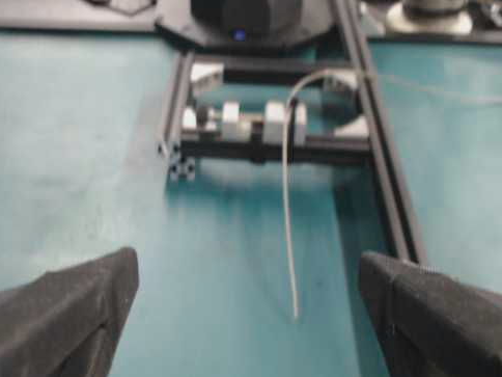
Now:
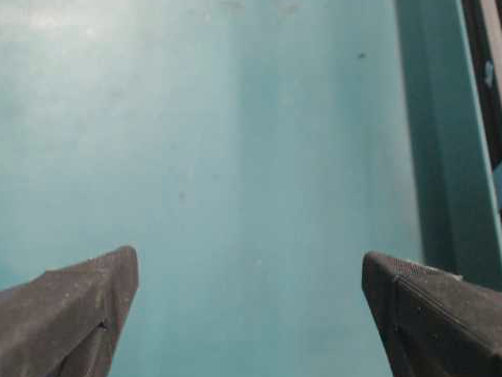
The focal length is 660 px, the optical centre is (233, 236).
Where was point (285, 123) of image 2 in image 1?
[265, 331]
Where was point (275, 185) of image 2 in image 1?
[258, 374]
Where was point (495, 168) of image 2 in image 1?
hidden
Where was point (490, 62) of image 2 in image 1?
hidden
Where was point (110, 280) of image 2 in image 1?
on the gripper
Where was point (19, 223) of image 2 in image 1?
out of view
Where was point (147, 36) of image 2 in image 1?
[166, 271]
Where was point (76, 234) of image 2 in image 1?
out of view
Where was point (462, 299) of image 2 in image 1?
on the gripper
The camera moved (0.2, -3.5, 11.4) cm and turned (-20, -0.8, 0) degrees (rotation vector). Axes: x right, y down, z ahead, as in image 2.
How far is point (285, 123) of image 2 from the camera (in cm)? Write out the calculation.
Same point in image 1: (265, 331)
Lens distortion: small
With the camera's turn undone = (265, 331) rotated by (20, 0.8, 0) degrees = (275, 98)
Disparity in y = 98 - 123 = -25 px
Pixels from centre = 98 - 236 = -138 px
Depth = (focal length · move down - pixels from centre · move ahead) / disparity = (660 · (-3.5) - (-138) · 11.4) / (-25) = (-2310 - (-1573.2)) / (-25) = -736.8 / (-25) = 29.5 cm
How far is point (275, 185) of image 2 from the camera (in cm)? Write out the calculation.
Same point in image 1: (258, 374)
Lens distortion: small
With the camera's turn undone = (258, 374) rotated by (20, 0.8, 0) degrees = (267, 141)
Disparity in y = 141 - 185 = -44 px
Pixels from centre = 141 - 236 = -95 px
Depth = (focal length · move down - pixels from centre · move ahead) / disparity = (660 · (-3.5) - (-95) · 11.4) / (-44) = (-2310 - (-1083)) / (-44) = -1227 / (-44) = 27.9 cm
